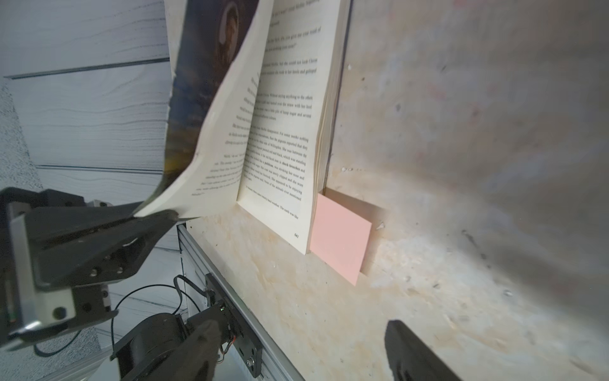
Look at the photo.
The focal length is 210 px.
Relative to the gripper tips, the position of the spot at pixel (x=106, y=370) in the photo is lower.
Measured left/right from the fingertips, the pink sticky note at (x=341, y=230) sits 2.7cm right.
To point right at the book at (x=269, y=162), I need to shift 4.1cm left and 1.9cm up.
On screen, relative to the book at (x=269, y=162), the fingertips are lower.
